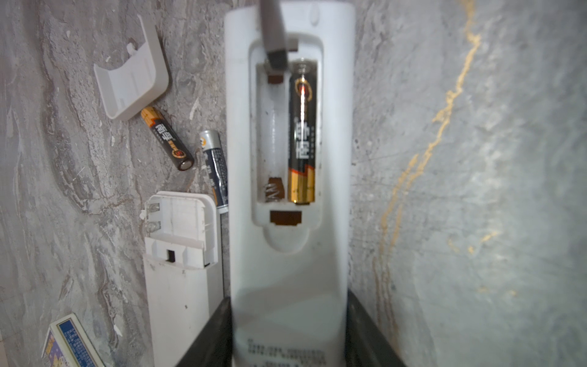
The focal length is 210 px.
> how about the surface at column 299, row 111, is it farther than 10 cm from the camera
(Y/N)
N.
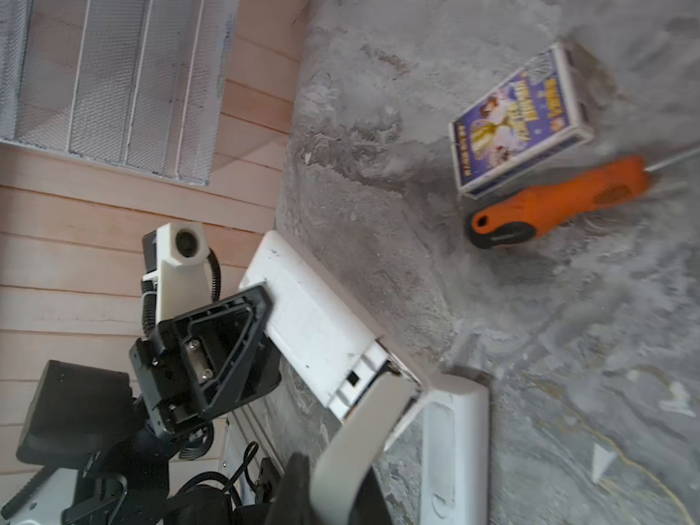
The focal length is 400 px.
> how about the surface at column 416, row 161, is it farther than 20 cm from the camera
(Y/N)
Y.
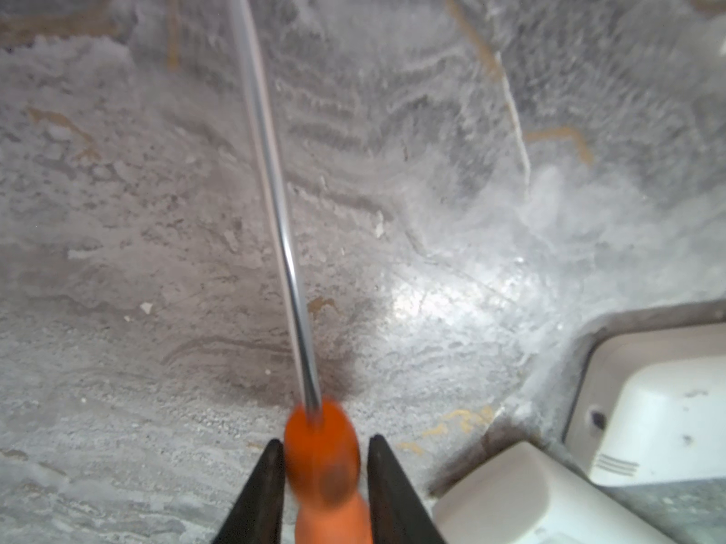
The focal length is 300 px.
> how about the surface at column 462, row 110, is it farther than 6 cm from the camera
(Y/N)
Y.
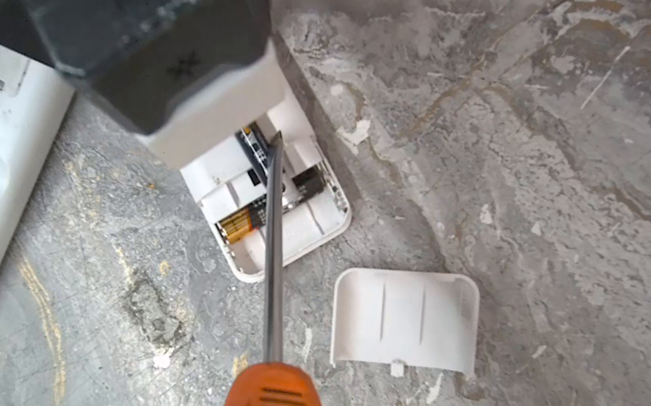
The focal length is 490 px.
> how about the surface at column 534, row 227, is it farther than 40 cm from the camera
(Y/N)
N.
